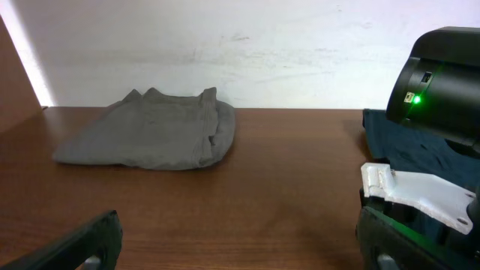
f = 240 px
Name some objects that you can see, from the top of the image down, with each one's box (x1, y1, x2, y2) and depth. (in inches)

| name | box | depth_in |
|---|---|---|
| gray folded cloth | [53, 88, 235, 170] | 18.8 |
| dark blue cloth | [363, 110, 480, 239] | 17.5 |

